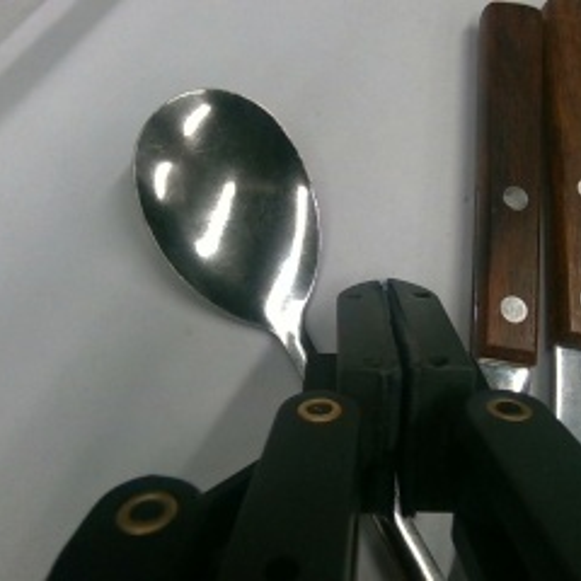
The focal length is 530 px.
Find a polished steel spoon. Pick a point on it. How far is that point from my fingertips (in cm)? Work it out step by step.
Where the fingertips would meet: pixel (378, 325), depth ≈ 11.4 cm
Polished steel spoon: pixel (231, 219), depth ≈ 9.5 cm
Forward = object depth - fingertip depth = 9.5 - 11.4 = -1.9 cm
Right of the fingertips ≈ -2.8 cm
Down from the fingertips ≈ -2.0 cm
Straight-line distance = √(forward² + right² + down²) = √((-1.9)² + (-2.8)² + (-2.0)²) = 3.9 cm
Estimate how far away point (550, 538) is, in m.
0.049
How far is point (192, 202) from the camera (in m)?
0.093
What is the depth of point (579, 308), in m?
0.111
